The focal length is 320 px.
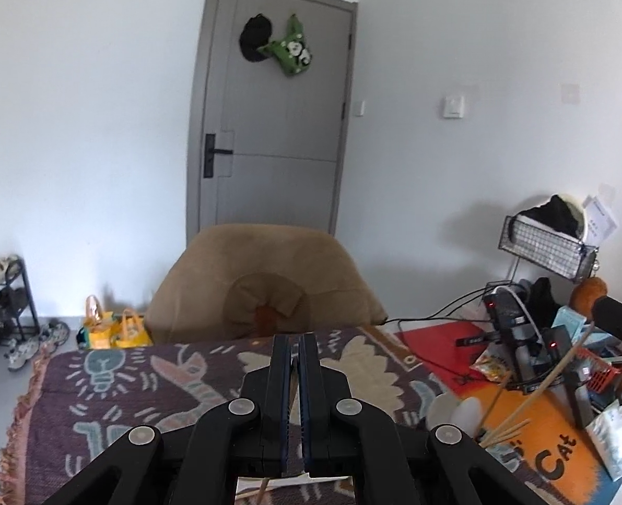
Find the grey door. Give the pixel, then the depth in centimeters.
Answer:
(274, 116), 160.4 centimeters

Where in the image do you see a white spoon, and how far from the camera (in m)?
[467, 414], 0.270 m

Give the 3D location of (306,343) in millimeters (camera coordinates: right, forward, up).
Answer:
(-2, 115, -33)

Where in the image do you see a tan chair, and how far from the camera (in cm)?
[263,284], 76.7 cm

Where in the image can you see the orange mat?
(551,440)

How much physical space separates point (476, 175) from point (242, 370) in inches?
37.51

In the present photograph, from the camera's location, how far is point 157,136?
140.5 centimetres

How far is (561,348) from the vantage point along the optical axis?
0.432 meters

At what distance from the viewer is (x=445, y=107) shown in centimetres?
105.9

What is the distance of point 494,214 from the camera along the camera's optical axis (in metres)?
0.920

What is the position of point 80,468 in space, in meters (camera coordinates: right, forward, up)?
(-0.279, 0.249, -0.266)

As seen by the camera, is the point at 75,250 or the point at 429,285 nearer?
the point at 429,285

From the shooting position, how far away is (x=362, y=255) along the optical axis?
66.35 inches

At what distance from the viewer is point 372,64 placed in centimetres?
148.0

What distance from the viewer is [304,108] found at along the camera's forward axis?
1.651m

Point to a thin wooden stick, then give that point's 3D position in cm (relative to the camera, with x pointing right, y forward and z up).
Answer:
(262, 491), at (-5.2, 29.5, -27.7)

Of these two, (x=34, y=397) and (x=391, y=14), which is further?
(x=391, y=14)

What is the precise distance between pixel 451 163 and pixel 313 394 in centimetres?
118.5

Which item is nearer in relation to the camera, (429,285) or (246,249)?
(246,249)

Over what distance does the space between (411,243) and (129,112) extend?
1469mm

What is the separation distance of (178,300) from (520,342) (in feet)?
2.403

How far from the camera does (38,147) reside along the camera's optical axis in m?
1.137
